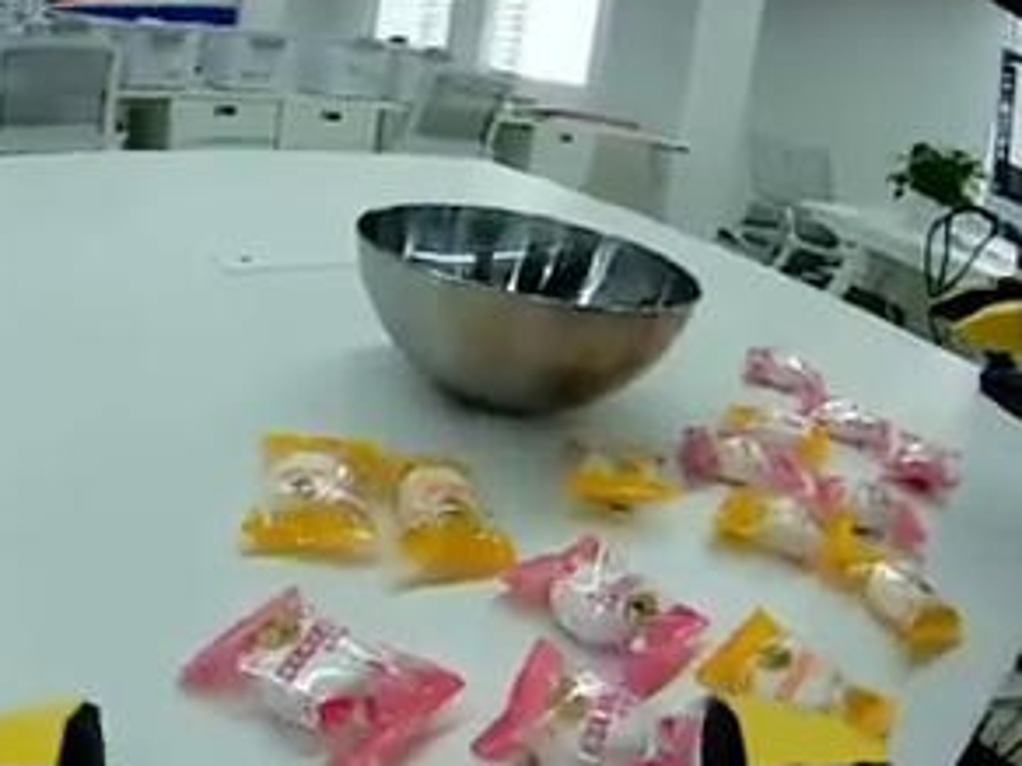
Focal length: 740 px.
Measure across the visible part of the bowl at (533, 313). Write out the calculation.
Physical size ≈ 15.8 cm
Edge pixels: (365, 287), (672, 338)
Size in the image = √((672 - 365)² + (338 - 287)²) = 311 px
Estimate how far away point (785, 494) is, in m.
0.35
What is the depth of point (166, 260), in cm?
59.1
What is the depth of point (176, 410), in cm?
36.7
